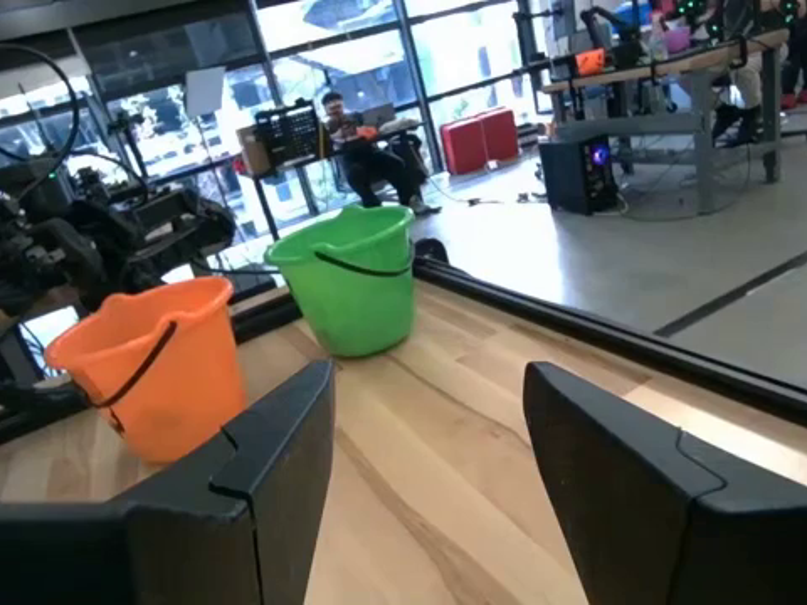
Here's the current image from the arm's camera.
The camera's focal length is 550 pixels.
Q: If you stood opposite the camera facing the lens, which side is the orange basket near (x=148, y=353) on, left or right?
A. left
B. right
A: B
Q: Would a gripper starting at the right edge of the image have less or more risk of hitting the orange basket near (x=148, y=353) than one at the left edge?
A. more
B. less
A: B
